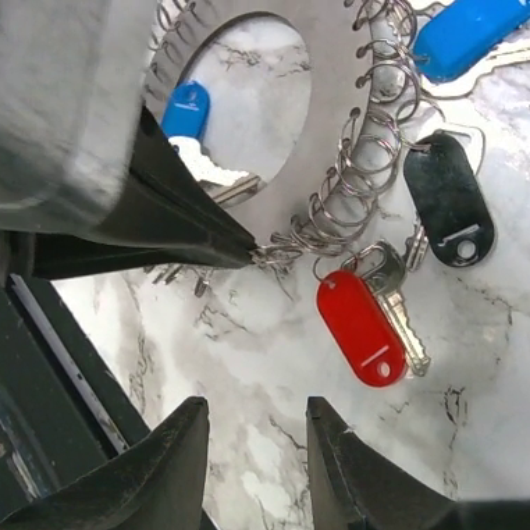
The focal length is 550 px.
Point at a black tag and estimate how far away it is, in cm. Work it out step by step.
Pixel: (438, 174)
Opposite edges: (426, 137), (472, 264)
Apparent size = √((472 - 426)² + (264 - 137)²) = 135 px
Physical size ≈ 4.8 cm
Depth = focal length × physical size / apparent size = 550 × 4.8 / 135 = 19.6 cm
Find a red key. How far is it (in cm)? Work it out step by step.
Pixel: (355, 320)
Opposite edges: (330, 276), (392, 383)
Apparent size = √((392 - 330)² + (383 - 276)²) = 124 px
Physical size ≈ 4.8 cm
Depth = focal length × physical size / apparent size = 550 × 4.8 / 124 = 21.3 cm
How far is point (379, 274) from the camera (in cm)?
20.7
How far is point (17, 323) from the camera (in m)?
0.352
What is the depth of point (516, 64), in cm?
17.9
